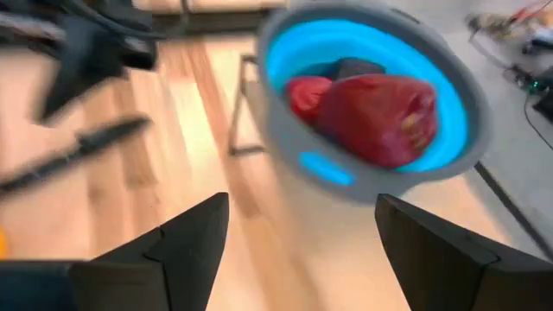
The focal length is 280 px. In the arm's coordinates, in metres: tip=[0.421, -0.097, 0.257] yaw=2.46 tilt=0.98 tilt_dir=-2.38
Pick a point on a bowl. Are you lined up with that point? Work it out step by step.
Bowl: at (367, 180)
Spot straight below the gripper: (242, 301)
Offset right in the picture ≈ 0.056 m
Offset up in the picture ≈ 0.040 m
Picture right, in the arm's axes = (cos(yaw), sin(yaw)) = (cos(2.46), sin(2.46)) = (-0.777, 0.630)
Picture up, in the arm's axes = (-sin(yaw), cos(yaw)) = (-0.630, -0.777)
Move = offset right × picture right + offset up × picture up = 0.056 × (-0.777, 0.630) + 0.040 × (-0.630, -0.777) = (-0.069, 0.004) m
New position = tip + move = (0.421, -0.097) + (-0.069, 0.004) = (0.352, -0.093) m
Length of the move = √((-0.069)² + 0.004²) = 0.069 m
Lined up (within 0.02 m)? 0.069 ≥ 0.02, so no
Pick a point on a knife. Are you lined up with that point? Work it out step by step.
Knife: at (74, 155)
Spot straight below the gripper: (242, 301)
Offset right in the picture ≈ -0.233 m
Offset up in the picture ≈ 0.161 m
Picture right, in the arm's axes = (cos(yaw), sin(yaw)) = (cos(2.46), sin(2.46)) = (-0.777, 0.630)
Picture up, in the arm's axes = (-sin(yaw), cos(yaw)) = (-0.630, -0.777)
Move = offset right × picture right + offset up × picture up = -0.233 × (-0.777, 0.630) + 0.161 × (-0.630, -0.777) = (0.080, -0.272) m
New position = tip + move = (0.421, -0.097) + (0.080, -0.272) = (0.501, -0.369) m
Length of the move = √(0.080² + (-0.272)²) = 0.284 m
Lined up (within 0.02 m)? 0.284 ≥ 0.02, so no
